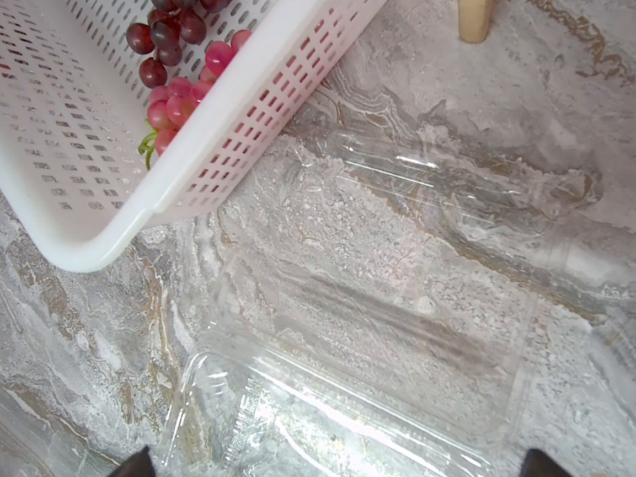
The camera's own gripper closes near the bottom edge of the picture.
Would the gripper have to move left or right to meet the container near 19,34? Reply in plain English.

It's left for the container near 19,34.

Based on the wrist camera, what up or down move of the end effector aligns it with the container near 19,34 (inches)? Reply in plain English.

Go 4.2 in up.

